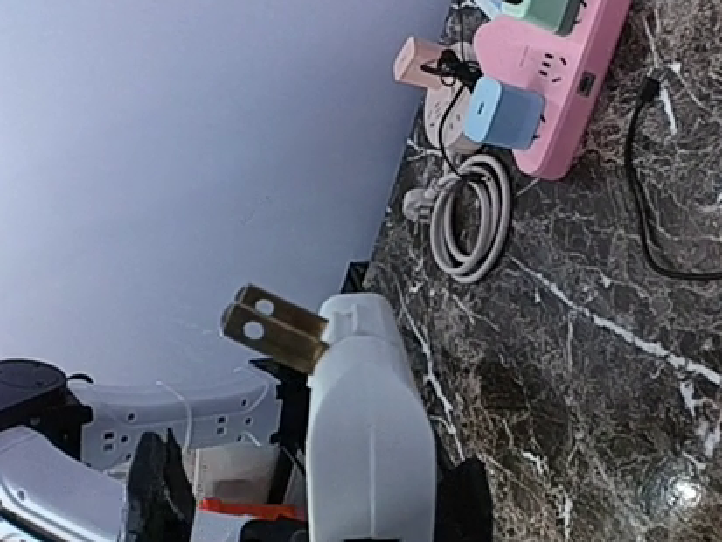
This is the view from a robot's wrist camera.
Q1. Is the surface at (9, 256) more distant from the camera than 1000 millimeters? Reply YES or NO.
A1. NO

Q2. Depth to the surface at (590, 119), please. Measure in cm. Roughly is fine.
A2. roughly 38 centimeters

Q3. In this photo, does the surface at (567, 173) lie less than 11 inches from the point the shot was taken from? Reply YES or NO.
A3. NO

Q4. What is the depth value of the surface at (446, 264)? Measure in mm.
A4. roughly 528 millimeters

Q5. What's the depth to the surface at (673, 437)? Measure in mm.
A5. roughly 286 millimeters

